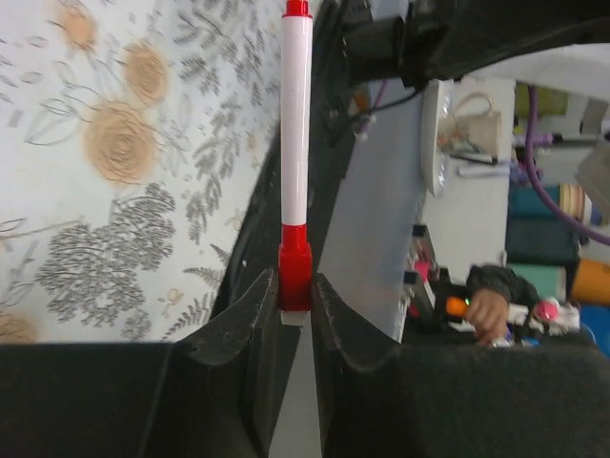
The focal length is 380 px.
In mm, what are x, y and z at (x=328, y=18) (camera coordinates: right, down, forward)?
(31, -217, 377)

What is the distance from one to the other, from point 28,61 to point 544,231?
2512mm

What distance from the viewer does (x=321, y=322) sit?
0.095m

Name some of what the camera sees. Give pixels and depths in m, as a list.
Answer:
- bench [114, 239]: 0.189 m
- pen [295, 124]: 0.122 m

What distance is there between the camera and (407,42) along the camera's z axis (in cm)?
34.9

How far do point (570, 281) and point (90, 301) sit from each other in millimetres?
2422

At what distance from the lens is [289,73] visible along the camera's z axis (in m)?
0.118

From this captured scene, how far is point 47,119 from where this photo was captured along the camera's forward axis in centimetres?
15.8

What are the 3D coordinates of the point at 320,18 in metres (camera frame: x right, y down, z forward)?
(0.023, -0.210, 0.364)

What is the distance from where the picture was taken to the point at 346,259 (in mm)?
472

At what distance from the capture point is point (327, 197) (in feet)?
1.337

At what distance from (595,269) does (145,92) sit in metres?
2.387

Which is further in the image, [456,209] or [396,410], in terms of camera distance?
[456,209]

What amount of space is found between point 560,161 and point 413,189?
7.318 ft

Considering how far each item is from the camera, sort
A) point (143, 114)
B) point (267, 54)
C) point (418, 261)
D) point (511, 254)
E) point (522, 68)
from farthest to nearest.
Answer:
1. point (511, 254)
2. point (418, 261)
3. point (522, 68)
4. point (267, 54)
5. point (143, 114)

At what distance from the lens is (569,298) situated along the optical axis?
6.632 ft

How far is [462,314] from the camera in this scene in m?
0.933

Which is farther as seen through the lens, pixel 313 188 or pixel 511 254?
pixel 511 254
